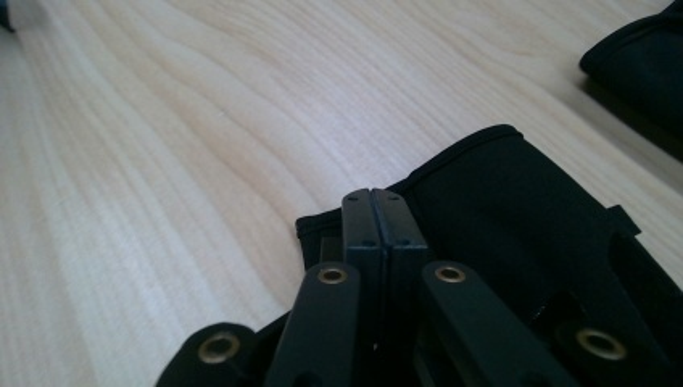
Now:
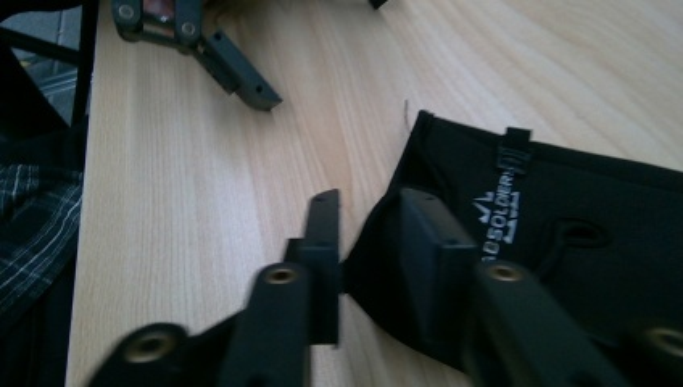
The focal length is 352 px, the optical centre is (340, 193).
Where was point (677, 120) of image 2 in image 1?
[316, 96]
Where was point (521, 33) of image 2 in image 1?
[173, 29]
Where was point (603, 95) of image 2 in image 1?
[249, 84]
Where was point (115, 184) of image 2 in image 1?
out of view
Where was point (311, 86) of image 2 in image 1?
out of view
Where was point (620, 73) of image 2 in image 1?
[269, 56]
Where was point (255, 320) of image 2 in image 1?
on the gripper
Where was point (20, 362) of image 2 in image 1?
out of view
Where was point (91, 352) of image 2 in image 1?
out of view
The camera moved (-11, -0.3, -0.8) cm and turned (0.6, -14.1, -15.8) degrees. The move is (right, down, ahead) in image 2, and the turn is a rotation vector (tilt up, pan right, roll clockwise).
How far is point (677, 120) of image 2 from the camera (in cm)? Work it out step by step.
In image 1: (316, 96)
Lens distortion: small
Without the rotation = (316, 96) rotated by (-0.6, 14.1, 15.8) degrees = (430, 107)
Parallax in x = 430 - 677 = -247 px
Pixels from centre = 430 - 340 = 90 px
Depth = (focal length · move right - pixels from centre · move ahead) / parallax = (352 · (-11) - 90 · (-0.8)) / (-247) = (-3872 - (-72)) / (-247) = -3800 / (-247) = 15.4 cm
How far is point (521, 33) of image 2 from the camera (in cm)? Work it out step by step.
In image 1: (173, 29)
Lens distortion: small
Without the rotation = (173, 29) rotated by (-0.6, 14.1, 15.8) degrees = (315, 19)
Parallax in x = 315 - 521 = -206 px
Pixels from centre = 315 - 340 = -25 px
Depth = (focal length · move right - pixels from centre · move ahead) / parallax = (352 · (-11) - (-25) · (-0.8)) / (-206) = (-3872 - 20) / (-206) = -3892 / (-206) = 18.9 cm
